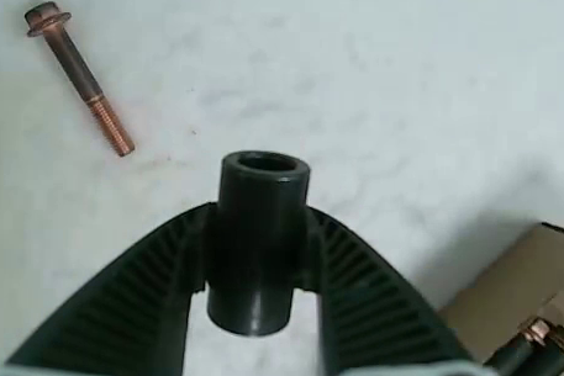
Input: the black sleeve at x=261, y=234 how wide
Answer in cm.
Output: 2.4
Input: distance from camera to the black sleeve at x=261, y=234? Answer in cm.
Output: 11.8
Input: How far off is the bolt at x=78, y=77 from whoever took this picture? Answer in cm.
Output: 23.4
